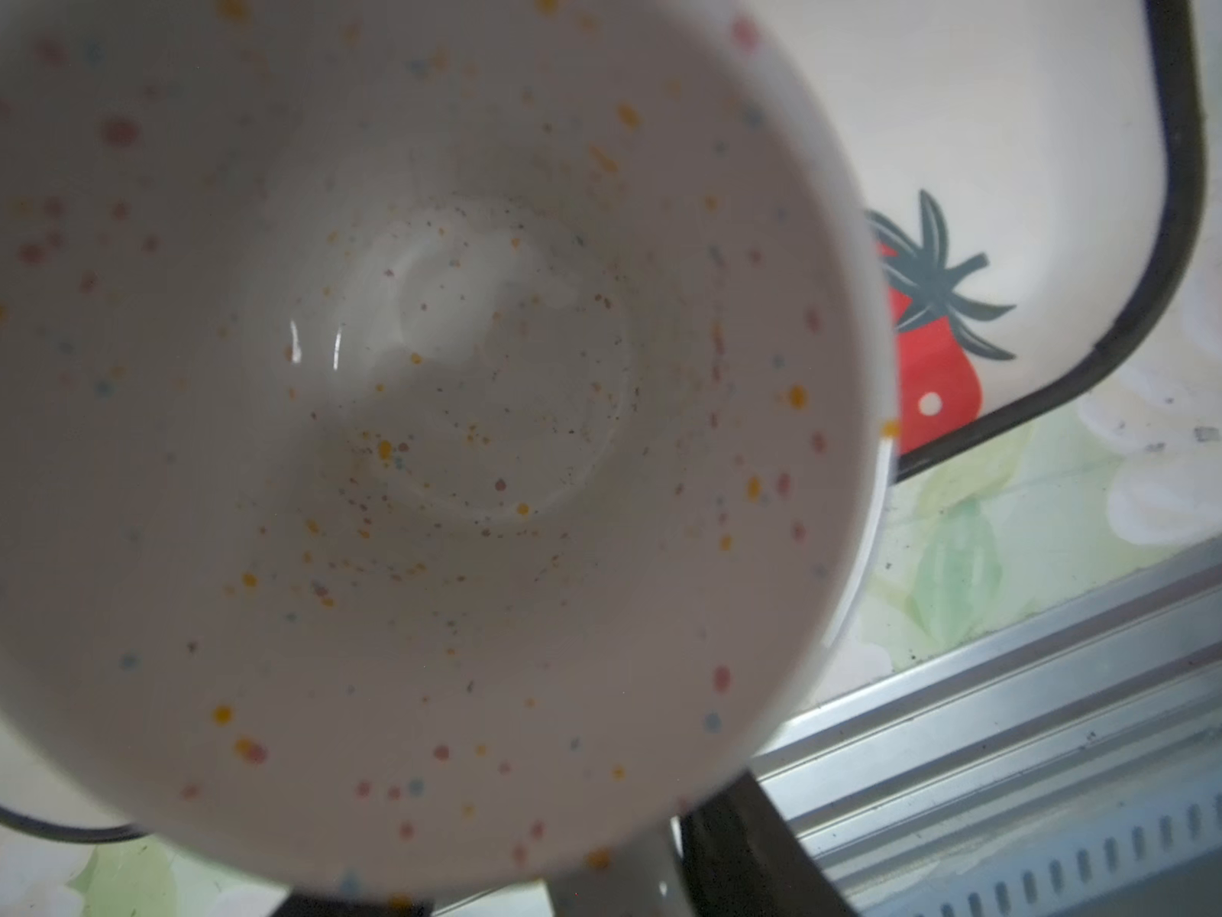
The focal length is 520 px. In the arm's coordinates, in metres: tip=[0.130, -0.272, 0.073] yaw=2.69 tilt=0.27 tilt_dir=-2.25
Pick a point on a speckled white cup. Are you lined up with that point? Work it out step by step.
Speckled white cup: pixel (468, 335)
Where the gripper would land: (546, 579)
Gap right in the picture ≈ -0.019 m
Gap up in the picture ≈ 0.066 m
Picture right, in the arm's axes = (cos(yaw), sin(yaw)) = (cos(2.69), sin(2.69)) = (-0.900, 0.436)
Picture up, in the arm's axes = (-sin(yaw), cos(yaw)) = (-0.436, -0.900)
Move = gap right · picture right + gap up · picture up = -0.019 · (-0.900, 0.436) + 0.066 · (-0.436, -0.900) = (-0.012, -0.068) m
Goal = tip + move = (0.130, -0.272) + (-0.012, -0.068) = (0.118, -0.340) m
Length of the move = √((-0.012)² + (-0.068)²) = 0.069 m
Lined up (within 0.02 m)? 0.069 ≥ 0.02, so no
